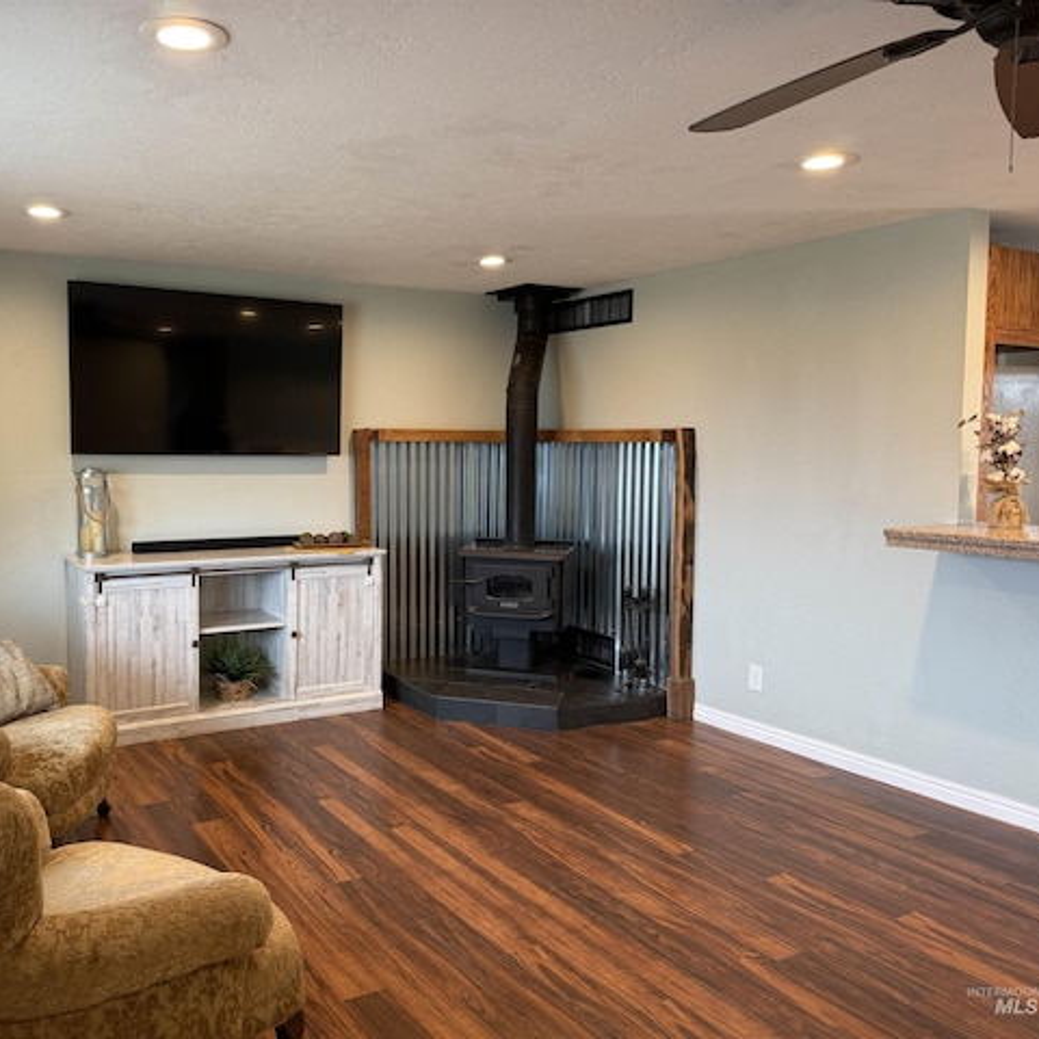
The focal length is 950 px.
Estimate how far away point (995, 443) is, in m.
3.652
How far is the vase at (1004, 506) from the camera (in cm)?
369.1
